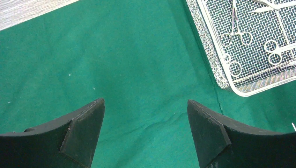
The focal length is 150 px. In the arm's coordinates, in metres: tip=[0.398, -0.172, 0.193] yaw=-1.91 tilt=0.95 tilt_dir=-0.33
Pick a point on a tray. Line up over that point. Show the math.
Tray: pixel (223, 75)
Where the gripper would land: (148, 99)
Error right in the picture ≈ 0.132 m
Error up in the picture ≈ 0.042 m
Picture right, in the arm's axes = (cos(yaw), sin(yaw)) = (cos(-1.91), sin(-1.91)) = (-0.333, -0.943)
Picture up, in the arm's axes = (-sin(yaw), cos(yaw)) = (0.943, -0.333)
Move = error right × picture right + error up × picture up = 0.132 × (-0.333, -0.943) + 0.042 × (0.943, -0.333) = (-0.004, -0.138) m
New position = tip + move = (0.398, -0.172) + (-0.004, -0.138) = (0.394, -0.310) m
Length of the move = √((-0.004)² + (-0.138)²) = 0.138 m
Lined up to begin with (within 0.02 m)? 0.138 ≥ 0.02, so no
